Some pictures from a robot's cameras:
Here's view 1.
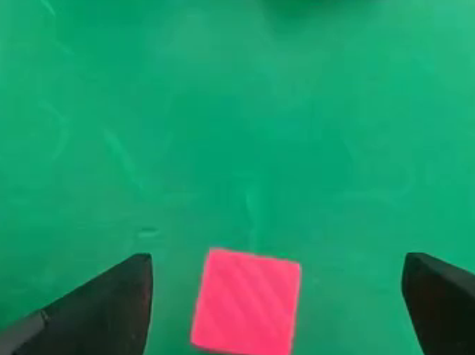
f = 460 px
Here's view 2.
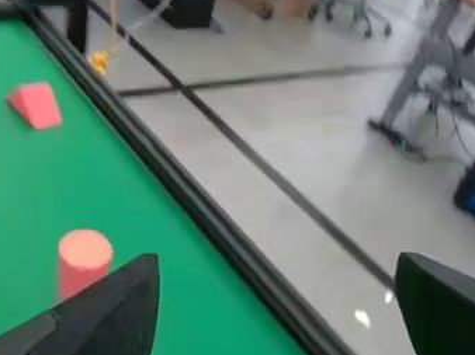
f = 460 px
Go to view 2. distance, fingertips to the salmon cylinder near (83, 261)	0.18m
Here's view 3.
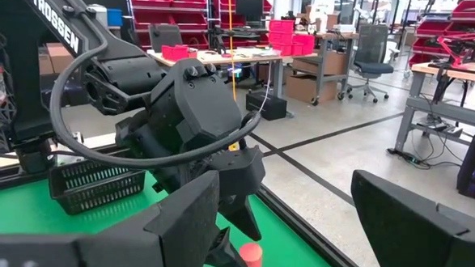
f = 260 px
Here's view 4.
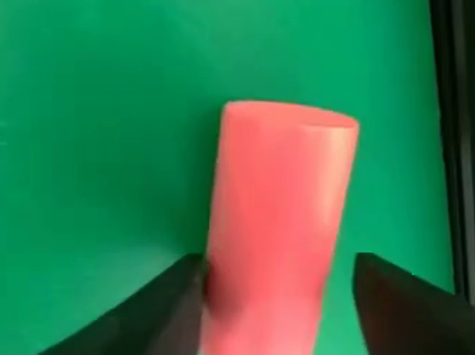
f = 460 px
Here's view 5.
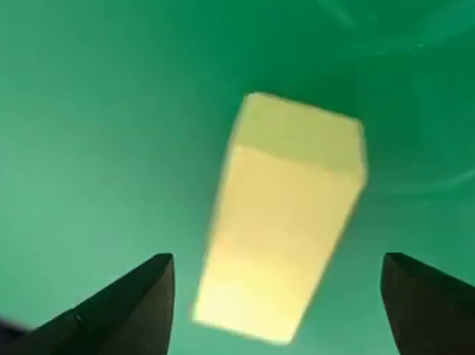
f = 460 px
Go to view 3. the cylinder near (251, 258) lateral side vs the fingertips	Left
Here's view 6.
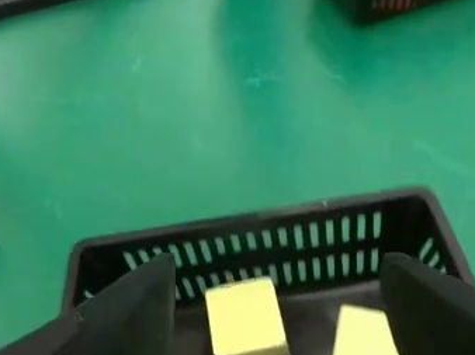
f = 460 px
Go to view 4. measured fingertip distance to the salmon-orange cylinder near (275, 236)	0.02m
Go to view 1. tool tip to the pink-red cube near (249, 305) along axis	0.01m
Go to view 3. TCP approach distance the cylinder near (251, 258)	0.15m
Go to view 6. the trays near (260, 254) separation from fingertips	0.09m
